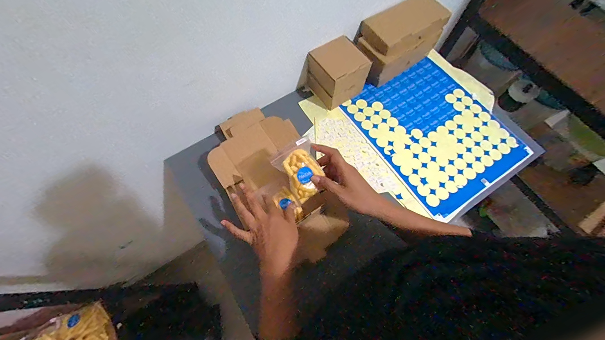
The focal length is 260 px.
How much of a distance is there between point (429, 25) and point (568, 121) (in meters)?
0.682

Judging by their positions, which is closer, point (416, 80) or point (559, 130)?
point (416, 80)

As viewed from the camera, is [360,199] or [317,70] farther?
[317,70]

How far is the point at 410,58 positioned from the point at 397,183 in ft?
1.141

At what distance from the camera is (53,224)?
0.719 m

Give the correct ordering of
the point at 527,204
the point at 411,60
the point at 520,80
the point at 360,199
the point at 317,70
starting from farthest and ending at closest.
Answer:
the point at 527,204
the point at 520,80
the point at 411,60
the point at 317,70
the point at 360,199

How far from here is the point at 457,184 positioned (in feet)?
1.972

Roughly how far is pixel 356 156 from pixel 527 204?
83.5cm

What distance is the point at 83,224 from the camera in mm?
782

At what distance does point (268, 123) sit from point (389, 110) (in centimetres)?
32.4

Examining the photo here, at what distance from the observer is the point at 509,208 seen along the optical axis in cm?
102.2

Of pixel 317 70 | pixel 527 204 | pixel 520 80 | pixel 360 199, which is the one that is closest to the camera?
pixel 360 199

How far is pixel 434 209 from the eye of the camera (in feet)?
1.901

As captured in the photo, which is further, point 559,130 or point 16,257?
point 559,130

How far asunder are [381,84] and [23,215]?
3.342 feet

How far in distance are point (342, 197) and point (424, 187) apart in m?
0.271

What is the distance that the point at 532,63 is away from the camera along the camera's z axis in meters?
0.797

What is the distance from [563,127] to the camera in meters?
0.942

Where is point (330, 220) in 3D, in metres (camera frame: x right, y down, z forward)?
(0.060, 0.107, 0.543)

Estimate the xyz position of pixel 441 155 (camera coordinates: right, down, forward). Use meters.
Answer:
(0.343, -0.035, 0.629)

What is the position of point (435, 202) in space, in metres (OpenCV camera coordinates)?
(0.305, 0.076, 0.585)

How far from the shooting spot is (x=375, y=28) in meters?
0.735

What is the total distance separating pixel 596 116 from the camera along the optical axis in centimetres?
74.7
